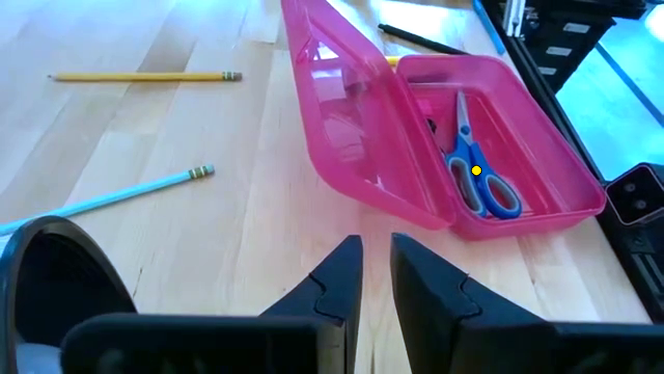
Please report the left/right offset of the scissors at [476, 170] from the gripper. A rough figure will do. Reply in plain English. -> Should be 0.12 metres to the right.
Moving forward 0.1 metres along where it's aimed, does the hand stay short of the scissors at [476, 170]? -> yes
